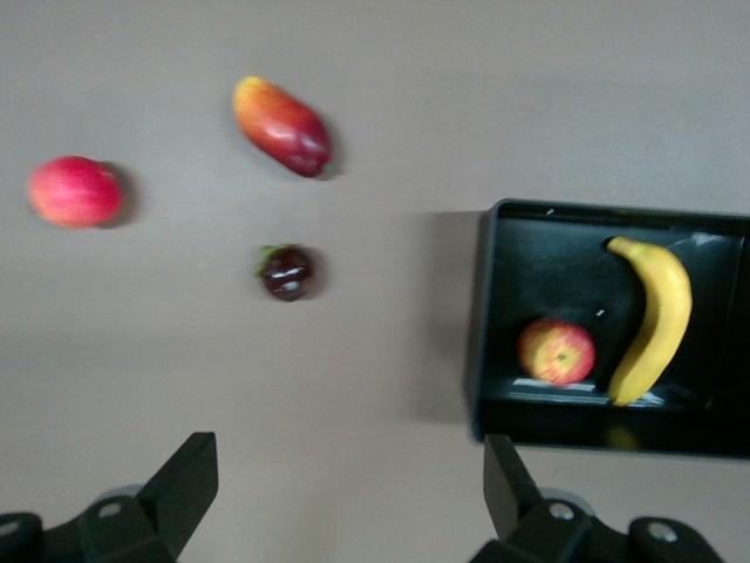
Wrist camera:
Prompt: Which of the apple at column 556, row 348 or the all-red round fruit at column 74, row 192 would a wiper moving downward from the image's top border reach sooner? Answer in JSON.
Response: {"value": "the all-red round fruit"}

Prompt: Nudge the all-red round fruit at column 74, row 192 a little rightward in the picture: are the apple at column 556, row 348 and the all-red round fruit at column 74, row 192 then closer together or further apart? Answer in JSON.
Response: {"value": "closer together"}

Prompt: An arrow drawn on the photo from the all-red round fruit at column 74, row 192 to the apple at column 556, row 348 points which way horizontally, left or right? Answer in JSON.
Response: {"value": "right"}

